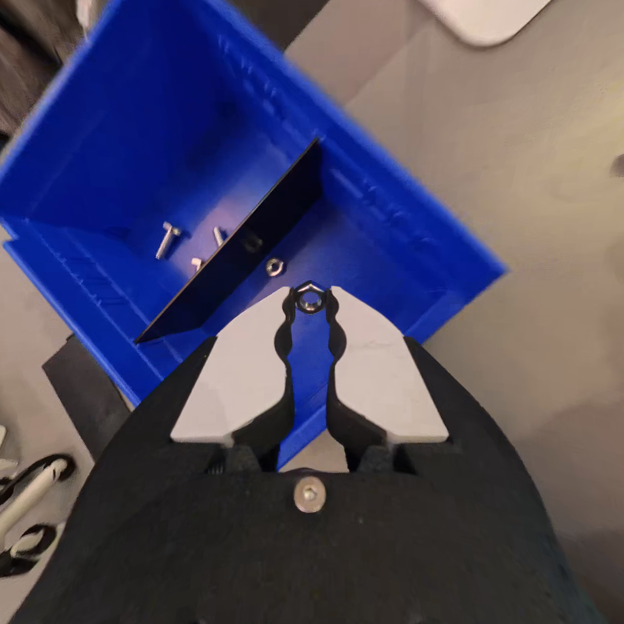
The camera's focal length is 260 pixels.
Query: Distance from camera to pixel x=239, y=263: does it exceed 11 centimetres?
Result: Yep.
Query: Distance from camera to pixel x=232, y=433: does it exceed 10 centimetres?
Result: Nope.
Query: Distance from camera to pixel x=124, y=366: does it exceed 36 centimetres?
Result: Nope.
